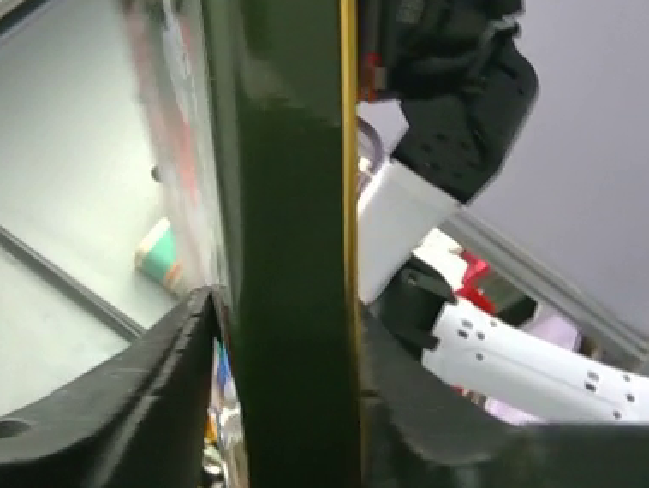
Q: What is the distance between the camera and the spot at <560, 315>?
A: The depth is 91.0 cm.
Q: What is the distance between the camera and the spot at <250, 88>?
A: The depth is 8.0 cm.
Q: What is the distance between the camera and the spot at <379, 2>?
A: The depth is 26.8 cm.
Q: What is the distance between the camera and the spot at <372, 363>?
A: The depth is 10.0 cm.
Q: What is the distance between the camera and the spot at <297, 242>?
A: The depth is 8.7 cm.
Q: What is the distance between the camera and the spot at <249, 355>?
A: The depth is 9.3 cm.
